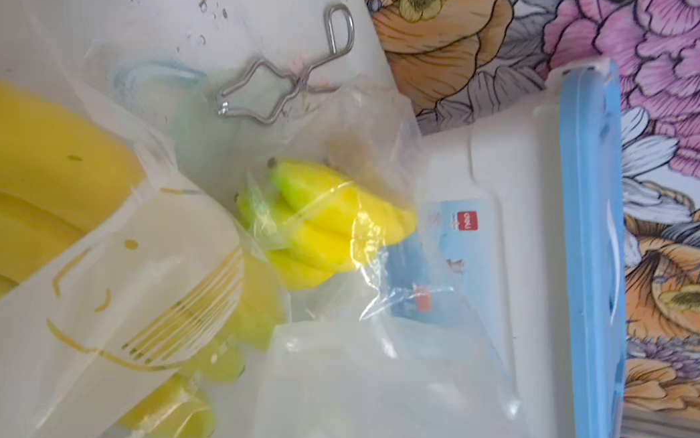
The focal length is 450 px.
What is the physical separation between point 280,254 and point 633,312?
69.5 centimetres

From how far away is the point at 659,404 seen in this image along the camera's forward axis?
0.929m

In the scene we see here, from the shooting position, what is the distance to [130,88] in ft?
0.753

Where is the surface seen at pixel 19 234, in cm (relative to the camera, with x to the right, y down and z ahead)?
(-11.4, 0.4, 13.4)

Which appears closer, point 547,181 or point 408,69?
point 547,181

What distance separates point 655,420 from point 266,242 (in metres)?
0.978

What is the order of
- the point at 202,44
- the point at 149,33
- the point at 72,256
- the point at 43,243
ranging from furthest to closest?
1. the point at 202,44
2. the point at 149,33
3. the point at 43,243
4. the point at 72,256

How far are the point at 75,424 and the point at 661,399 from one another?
3.386 ft

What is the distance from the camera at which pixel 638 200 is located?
636 mm

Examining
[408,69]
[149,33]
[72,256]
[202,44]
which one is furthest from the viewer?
[408,69]

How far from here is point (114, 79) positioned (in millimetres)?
222

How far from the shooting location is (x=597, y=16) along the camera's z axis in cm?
49.5

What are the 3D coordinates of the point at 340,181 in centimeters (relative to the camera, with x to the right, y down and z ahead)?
(-0.8, -1.8, 25.1)

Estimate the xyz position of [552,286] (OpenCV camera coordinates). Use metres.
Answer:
(0.144, 0.049, 0.380)

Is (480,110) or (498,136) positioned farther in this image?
(480,110)

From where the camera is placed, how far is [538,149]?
1.189 ft

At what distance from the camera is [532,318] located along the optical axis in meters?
0.394

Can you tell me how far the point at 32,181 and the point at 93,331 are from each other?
53mm

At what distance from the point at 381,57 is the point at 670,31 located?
0.246 m

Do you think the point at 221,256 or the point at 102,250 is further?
the point at 221,256

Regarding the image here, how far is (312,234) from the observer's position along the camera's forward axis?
0.831 feet

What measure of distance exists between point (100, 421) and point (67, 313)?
0.035m

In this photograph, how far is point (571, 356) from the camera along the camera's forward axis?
0.375 metres
